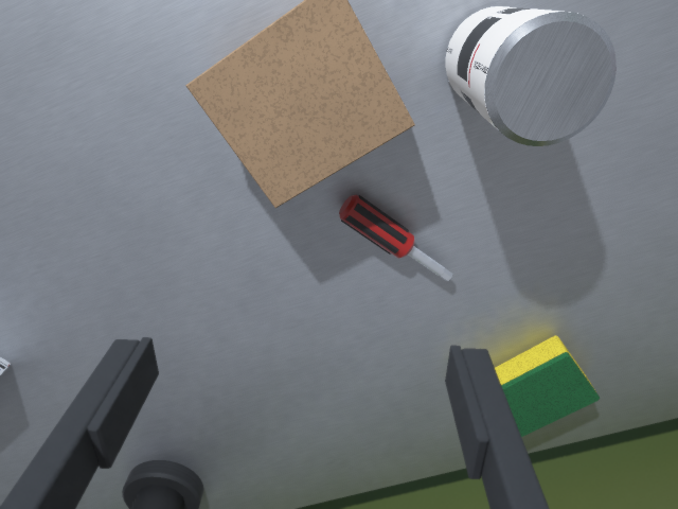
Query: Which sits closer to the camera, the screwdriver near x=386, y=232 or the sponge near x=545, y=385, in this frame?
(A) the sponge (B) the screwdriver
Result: B
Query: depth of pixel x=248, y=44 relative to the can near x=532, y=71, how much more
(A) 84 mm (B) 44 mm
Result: B
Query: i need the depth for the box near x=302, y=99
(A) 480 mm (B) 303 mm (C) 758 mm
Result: B
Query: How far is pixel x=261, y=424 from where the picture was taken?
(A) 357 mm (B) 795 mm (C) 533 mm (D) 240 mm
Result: C
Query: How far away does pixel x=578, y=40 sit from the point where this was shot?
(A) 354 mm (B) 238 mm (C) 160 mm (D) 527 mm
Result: B
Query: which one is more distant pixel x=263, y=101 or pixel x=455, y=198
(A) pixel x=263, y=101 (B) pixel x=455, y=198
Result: B
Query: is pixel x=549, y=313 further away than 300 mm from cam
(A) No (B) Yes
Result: B
